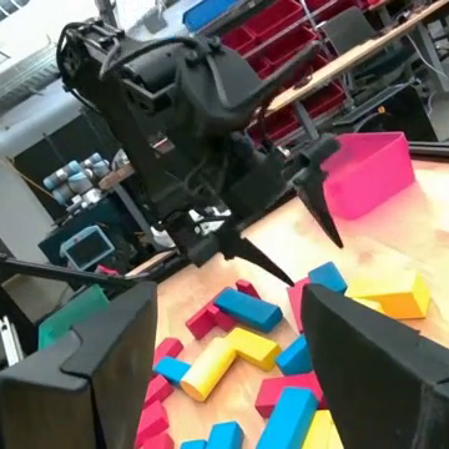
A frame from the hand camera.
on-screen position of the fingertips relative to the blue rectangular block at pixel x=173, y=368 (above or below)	above
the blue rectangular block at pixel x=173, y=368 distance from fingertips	37.6cm
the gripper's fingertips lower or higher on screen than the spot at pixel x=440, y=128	lower
